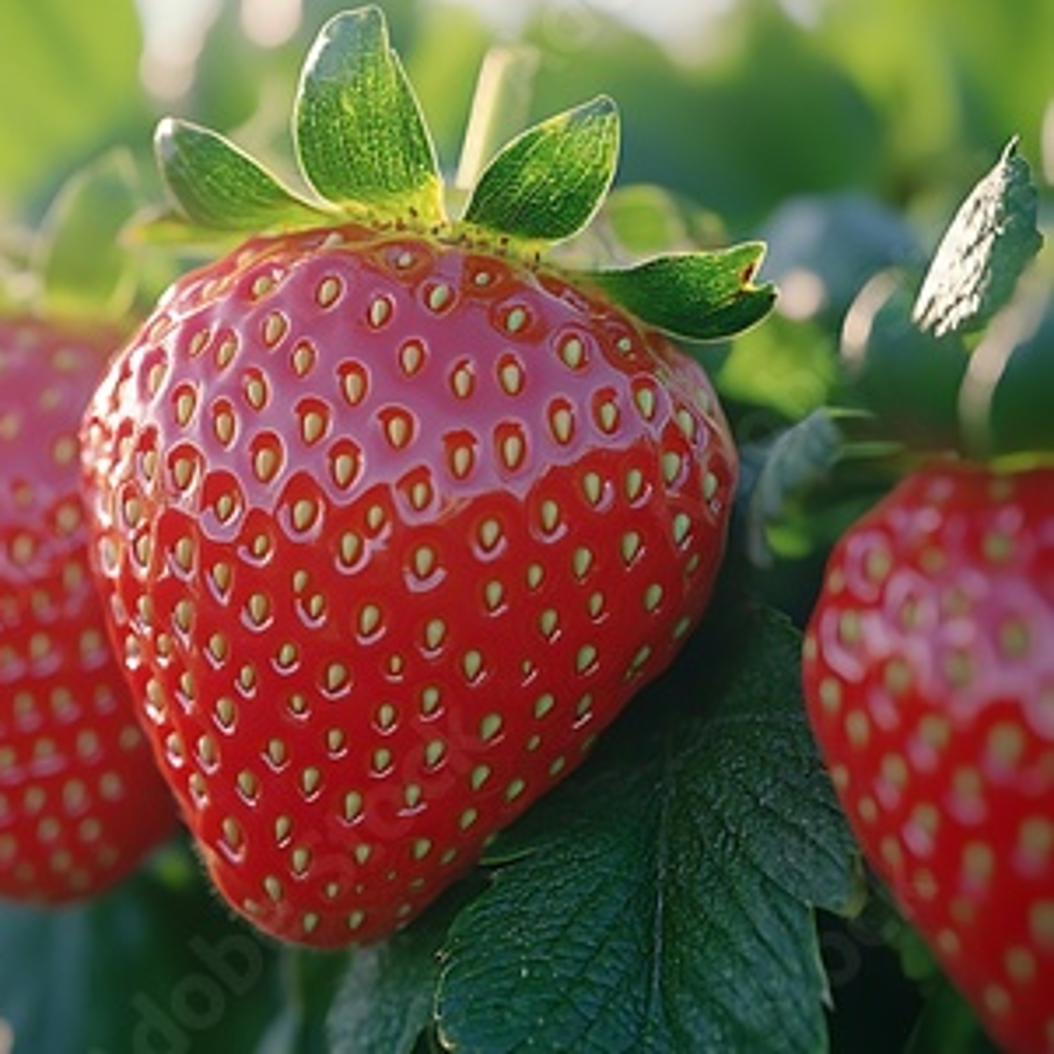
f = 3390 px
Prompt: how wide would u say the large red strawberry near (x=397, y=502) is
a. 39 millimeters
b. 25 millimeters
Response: a.

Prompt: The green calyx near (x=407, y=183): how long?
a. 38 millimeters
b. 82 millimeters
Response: a.

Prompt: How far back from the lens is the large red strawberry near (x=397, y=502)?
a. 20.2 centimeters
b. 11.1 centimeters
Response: a.

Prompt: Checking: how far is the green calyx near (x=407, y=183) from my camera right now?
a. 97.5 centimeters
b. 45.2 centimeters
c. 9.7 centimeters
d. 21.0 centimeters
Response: d.

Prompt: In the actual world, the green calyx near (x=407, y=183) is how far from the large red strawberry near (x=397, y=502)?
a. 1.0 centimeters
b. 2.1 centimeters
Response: b.

